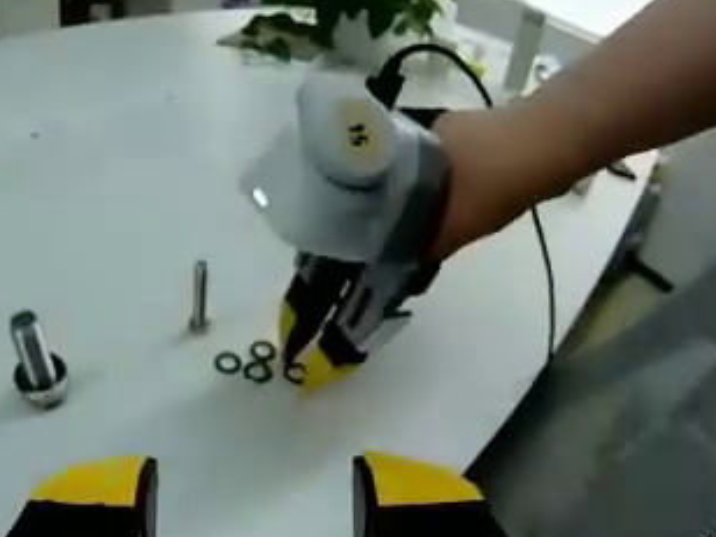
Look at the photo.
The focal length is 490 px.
(1) What is the distance between the camera and point column 77, row 301? Use mm.
Solution: ~323 mm
(2) How far from the camera would you say point column 496, row 19 is? Use mm.
Solution: ~2208 mm
(3) is point column 356, row 289 further away than 200 mm from cam
Answer yes or no.
Solution: yes
(4) Quick one: depth of point column 177, row 31? Use mm.
Solution: ~984 mm
(5) How far does point column 224, row 266 lie from the point of view of this shot? Use mm.
Solution: ~395 mm
(6) Estimate the distance that separates point column 224, row 266 and point column 656, row 268. Use mm.
Solution: ~2435 mm
(7) How long would a straight line from point column 496, row 19 to point column 177, row 31 be? Use mm.
Solution: ~1812 mm
(8) Quick one: depth of point column 435, row 224? Use mm.
Solution: ~236 mm
